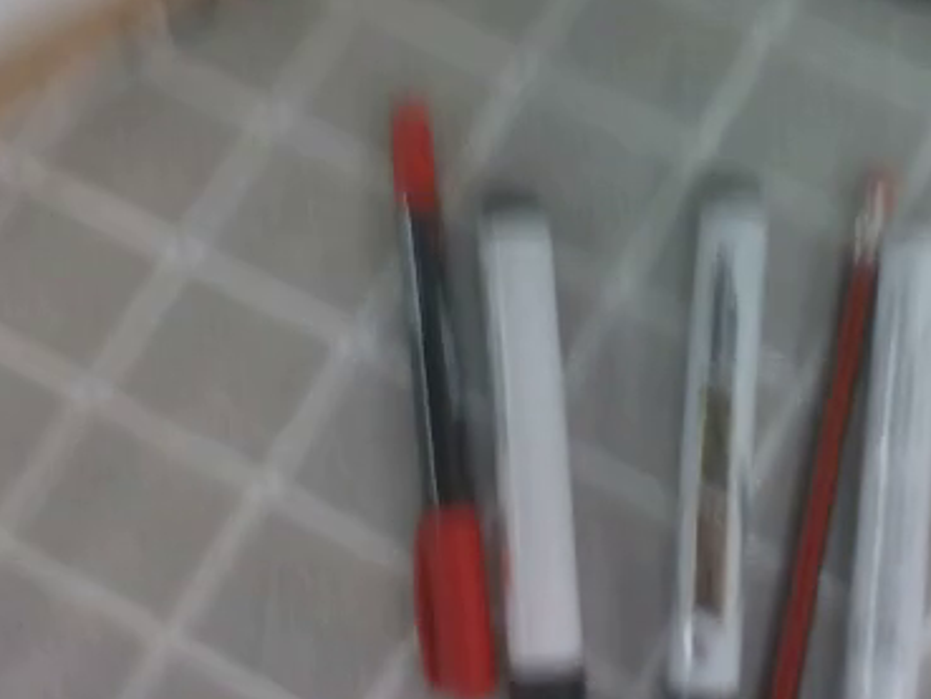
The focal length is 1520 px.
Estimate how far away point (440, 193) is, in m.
0.360
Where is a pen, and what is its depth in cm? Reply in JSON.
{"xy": [450, 558], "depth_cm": 32.4}
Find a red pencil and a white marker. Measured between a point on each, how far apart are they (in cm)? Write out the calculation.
Red pencil: pixel (881, 193), depth ≈ 34.8 cm
White marker: pixel (730, 271), depth ≈ 33.7 cm
Offset in the image plane ≈ 3.9 cm
Depth offset = 34.8 - 33.7 = 1.1 cm
Total distance = sqrt(offset in the image plane^2 + depth offset^2) = sqrt(3.9^2 + 1.1^2) = 4.1 cm
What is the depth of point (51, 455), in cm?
35.1
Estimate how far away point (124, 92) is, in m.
0.374
